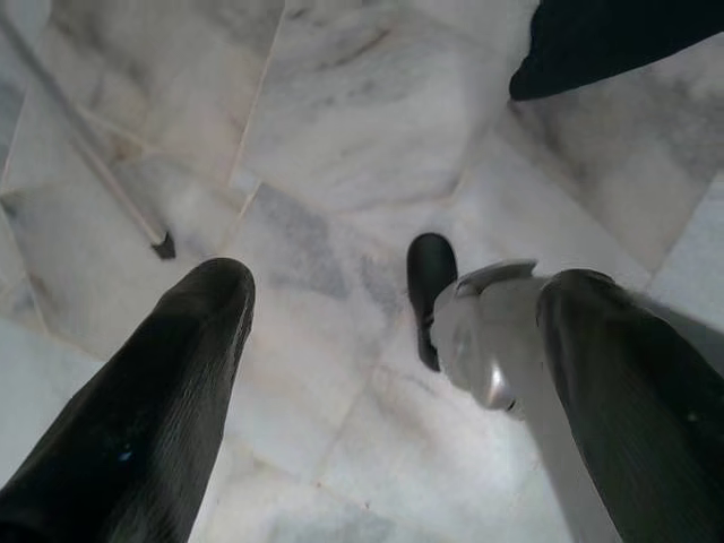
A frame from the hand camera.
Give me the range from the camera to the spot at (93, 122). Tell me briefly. The spot at (93, 122) sits about 592 millimeters away.
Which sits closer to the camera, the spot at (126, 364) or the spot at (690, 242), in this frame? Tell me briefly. Closer: the spot at (126, 364)
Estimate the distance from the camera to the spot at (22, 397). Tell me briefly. 619 millimeters, roughly.
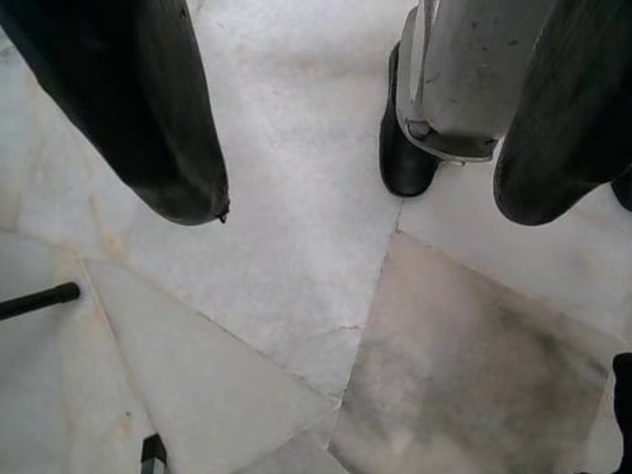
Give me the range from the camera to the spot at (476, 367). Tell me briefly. The spot at (476, 367) sits about 584 millimeters away.
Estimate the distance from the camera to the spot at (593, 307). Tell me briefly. 571 millimeters, roughly.
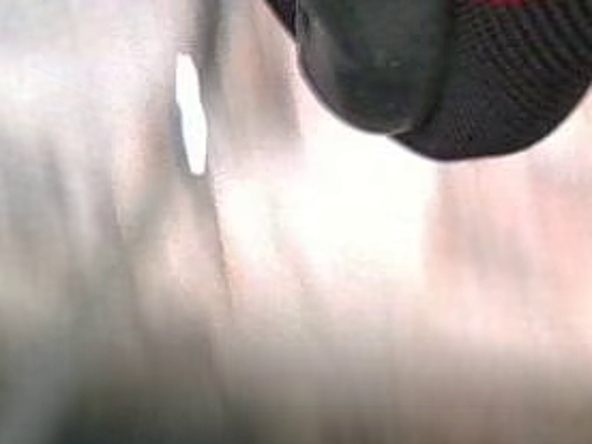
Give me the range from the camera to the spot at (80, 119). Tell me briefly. The spot at (80, 119) sits about 993 millimeters away.
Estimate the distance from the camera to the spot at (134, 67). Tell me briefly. 939 millimeters, roughly.
